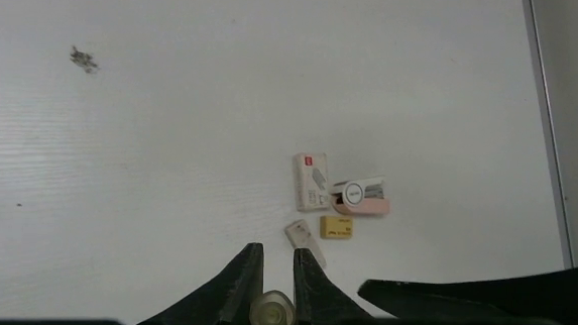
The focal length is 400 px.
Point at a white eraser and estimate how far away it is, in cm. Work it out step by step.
Position in the image: (312, 185)
Edges: (309, 154), (313, 209)
Size in pixels = sqrt((313 - 309)^2 + (209 - 154)^2) = 55 px
Physical size ≈ 5.3 cm
Depth = focal length * physical size / size in pixels = 400 * 5.3 / 55 = 38.5 cm
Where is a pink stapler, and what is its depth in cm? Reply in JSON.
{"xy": [357, 197], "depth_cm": 39.0}
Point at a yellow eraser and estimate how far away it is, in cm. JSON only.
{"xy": [334, 227], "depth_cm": 39.2}
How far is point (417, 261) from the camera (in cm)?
45.5
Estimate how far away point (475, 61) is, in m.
0.533
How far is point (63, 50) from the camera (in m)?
0.301
